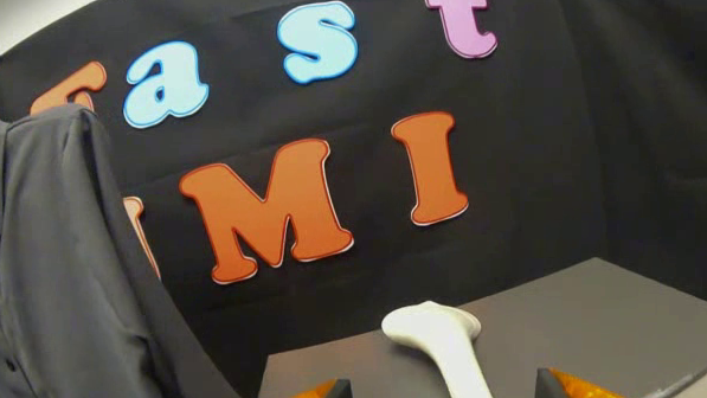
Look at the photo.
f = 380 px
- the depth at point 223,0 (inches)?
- about 34.1 inches
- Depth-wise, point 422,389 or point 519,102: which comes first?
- point 422,389
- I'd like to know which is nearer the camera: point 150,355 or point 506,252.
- point 150,355
